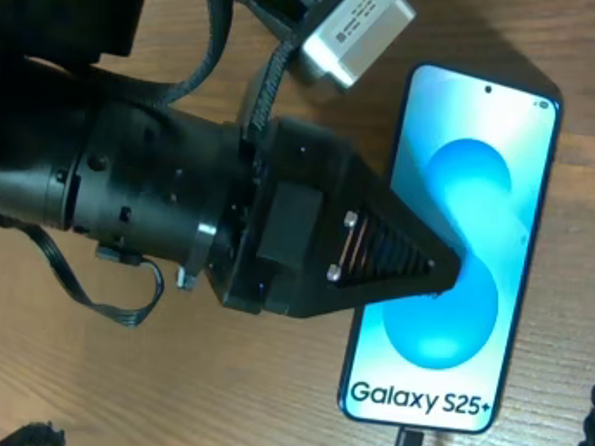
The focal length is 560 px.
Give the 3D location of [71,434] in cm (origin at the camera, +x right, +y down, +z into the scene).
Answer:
(-17.2, 16.1, 41.8)

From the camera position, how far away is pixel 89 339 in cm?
41.9

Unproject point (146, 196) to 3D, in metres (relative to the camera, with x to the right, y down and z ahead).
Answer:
(-0.050, -0.009, 0.189)

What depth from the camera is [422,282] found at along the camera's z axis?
9.18 inches

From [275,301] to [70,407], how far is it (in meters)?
0.308

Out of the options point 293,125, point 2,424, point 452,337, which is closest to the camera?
point 293,125

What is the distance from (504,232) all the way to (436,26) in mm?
117

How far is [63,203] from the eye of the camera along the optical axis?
0.185 metres

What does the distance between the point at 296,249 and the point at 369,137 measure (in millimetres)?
142

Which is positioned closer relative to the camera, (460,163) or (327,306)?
(327,306)

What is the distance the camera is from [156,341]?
0.380m

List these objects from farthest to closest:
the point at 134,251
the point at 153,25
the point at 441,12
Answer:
the point at 153,25 > the point at 441,12 > the point at 134,251

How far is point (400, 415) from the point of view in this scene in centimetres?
24.8

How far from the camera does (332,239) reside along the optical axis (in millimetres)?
205

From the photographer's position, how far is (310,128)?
0.183 meters

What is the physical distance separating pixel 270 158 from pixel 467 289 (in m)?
0.121

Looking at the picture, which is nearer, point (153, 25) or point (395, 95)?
point (395, 95)

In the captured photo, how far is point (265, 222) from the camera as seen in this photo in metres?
0.180

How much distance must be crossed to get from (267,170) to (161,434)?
0.854 feet

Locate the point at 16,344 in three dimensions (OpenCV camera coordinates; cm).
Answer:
(-23.8, 10.3, 47.0)

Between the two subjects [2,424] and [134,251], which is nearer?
[134,251]

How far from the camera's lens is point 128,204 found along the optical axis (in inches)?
7.42

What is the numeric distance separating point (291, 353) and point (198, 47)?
0.713 feet
